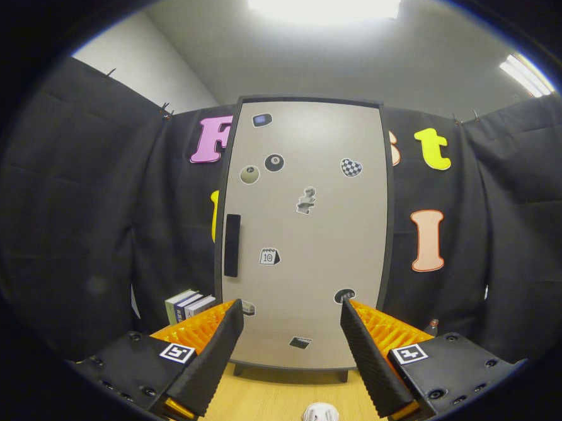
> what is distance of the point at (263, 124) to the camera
It's 0.457 m away.
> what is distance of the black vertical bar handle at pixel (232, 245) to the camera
It's 0.424 m away.
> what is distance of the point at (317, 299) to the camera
It's 0.394 m away.
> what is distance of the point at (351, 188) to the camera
It's 0.405 m away.
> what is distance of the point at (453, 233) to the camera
It's 0.717 m away.
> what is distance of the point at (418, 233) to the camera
It's 0.778 m away.
